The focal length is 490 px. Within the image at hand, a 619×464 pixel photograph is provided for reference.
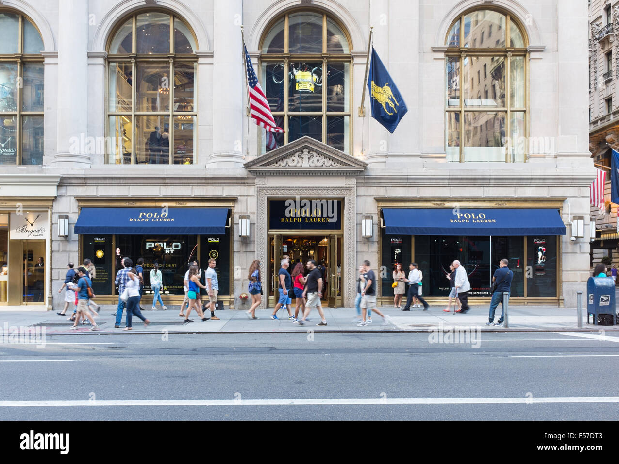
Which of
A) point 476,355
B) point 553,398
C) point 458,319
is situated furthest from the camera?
point 458,319

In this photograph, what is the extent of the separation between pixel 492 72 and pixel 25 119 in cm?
1953

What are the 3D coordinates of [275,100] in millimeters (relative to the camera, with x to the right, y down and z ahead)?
(-1430, -5467, 20474)

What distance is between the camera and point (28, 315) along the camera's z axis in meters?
17.9

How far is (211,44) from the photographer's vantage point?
2017 cm

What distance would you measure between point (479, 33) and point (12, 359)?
1990 centimetres

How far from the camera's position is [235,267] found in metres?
19.4

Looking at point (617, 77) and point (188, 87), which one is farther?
point (617, 77)

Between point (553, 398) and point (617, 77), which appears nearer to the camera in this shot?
point (553, 398)

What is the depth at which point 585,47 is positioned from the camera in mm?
19510

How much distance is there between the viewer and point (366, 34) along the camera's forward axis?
20.1m

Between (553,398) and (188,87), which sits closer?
(553,398)

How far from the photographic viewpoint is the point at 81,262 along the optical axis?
1966 cm

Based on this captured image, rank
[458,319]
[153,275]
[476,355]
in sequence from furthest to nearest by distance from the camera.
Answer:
[153,275]
[458,319]
[476,355]

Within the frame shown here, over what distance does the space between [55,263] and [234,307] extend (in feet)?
24.1

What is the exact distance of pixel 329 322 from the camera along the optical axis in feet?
51.2

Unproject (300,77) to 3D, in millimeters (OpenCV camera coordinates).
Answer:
(-383, -6418, 20486)

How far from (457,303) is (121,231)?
12924 mm

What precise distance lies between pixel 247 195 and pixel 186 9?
8.11 m

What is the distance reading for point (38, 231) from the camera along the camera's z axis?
782 inches

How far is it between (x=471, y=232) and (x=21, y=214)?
17.9 m

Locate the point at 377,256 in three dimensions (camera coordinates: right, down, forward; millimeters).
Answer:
(2672, 983, 19397)

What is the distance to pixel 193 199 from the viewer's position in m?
19.7
